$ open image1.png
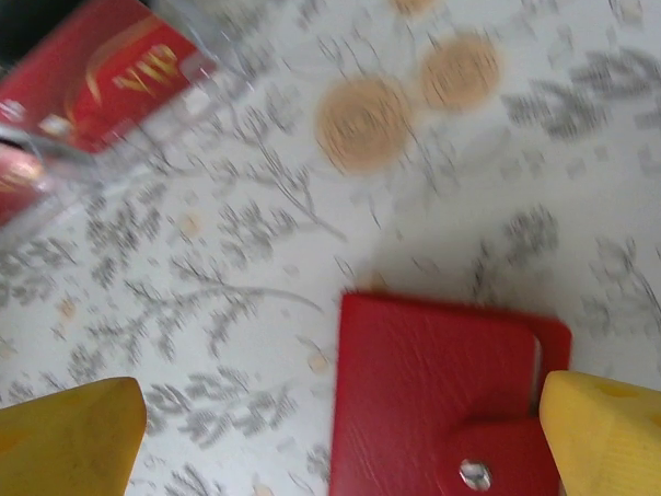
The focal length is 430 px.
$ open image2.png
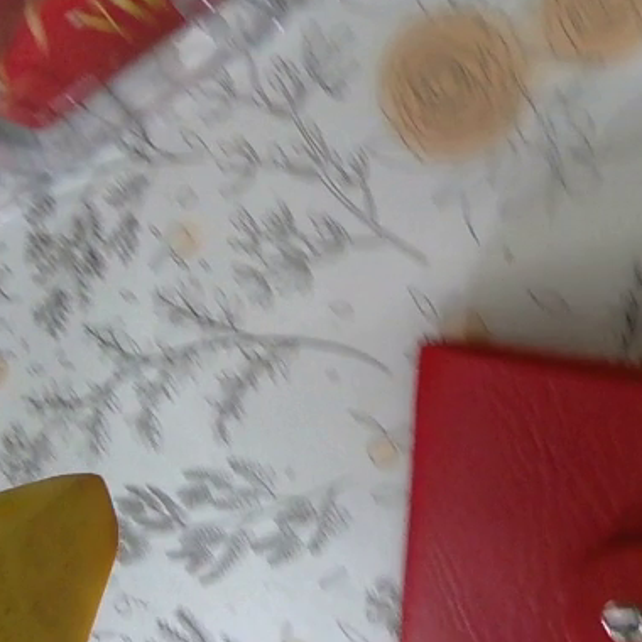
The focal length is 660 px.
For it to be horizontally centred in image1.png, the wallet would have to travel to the left.
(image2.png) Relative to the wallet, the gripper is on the left.
